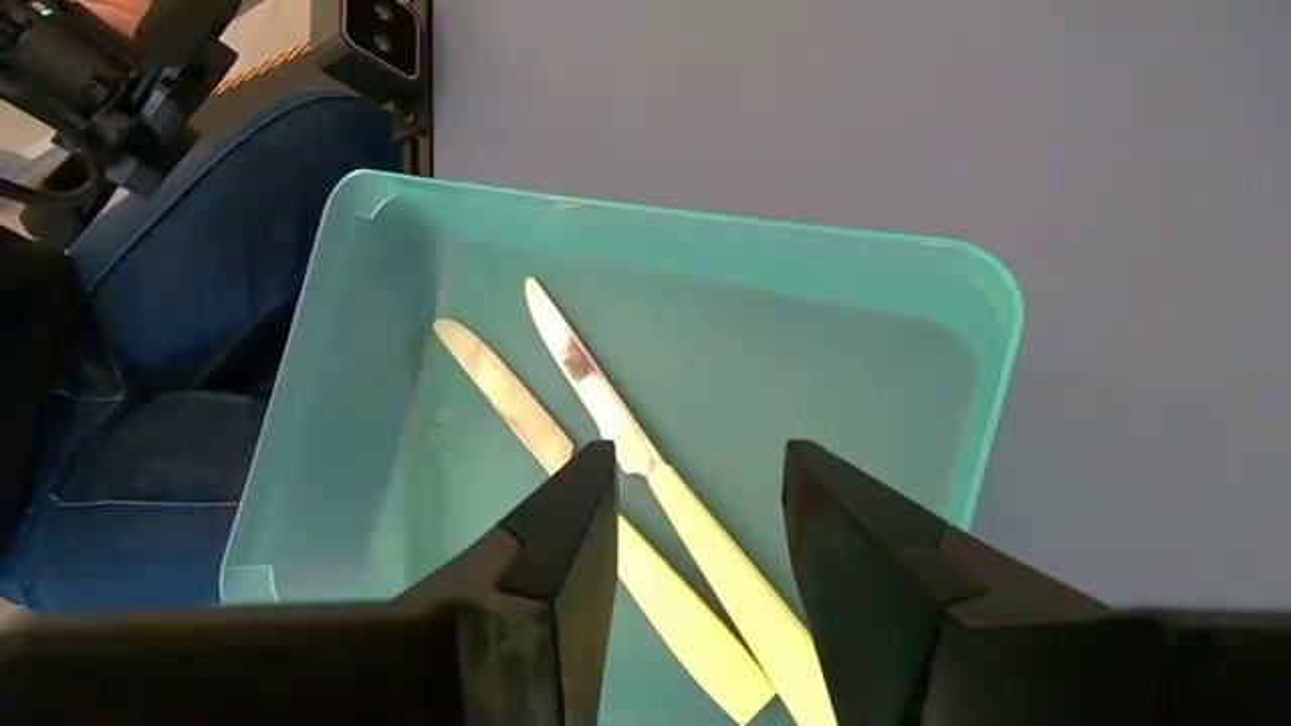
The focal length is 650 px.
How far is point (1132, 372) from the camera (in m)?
0.186
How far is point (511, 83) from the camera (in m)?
0.315
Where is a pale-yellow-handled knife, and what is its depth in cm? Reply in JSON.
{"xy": [700, 642], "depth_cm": 22.8}
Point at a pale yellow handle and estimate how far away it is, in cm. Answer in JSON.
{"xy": [773, 632], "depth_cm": 21.6}
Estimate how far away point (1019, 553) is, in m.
0.192
